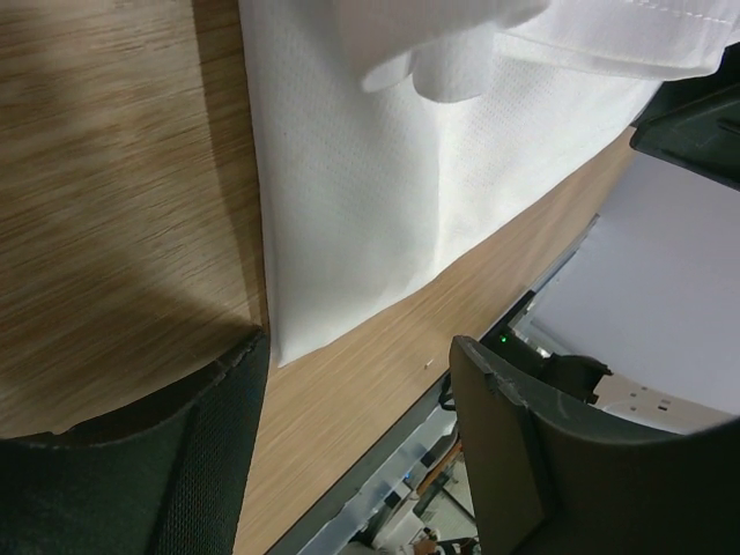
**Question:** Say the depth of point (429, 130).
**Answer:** 4.7 inches.

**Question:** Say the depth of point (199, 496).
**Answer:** 3.4 inches.

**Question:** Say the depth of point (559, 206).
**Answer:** 16.0 inches.

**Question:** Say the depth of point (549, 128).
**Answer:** 6.4 inches.

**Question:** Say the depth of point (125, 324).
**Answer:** 3.9 inches.

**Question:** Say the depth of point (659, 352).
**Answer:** 30.3 inches.

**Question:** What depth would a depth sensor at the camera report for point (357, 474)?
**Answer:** 18.4 inches.

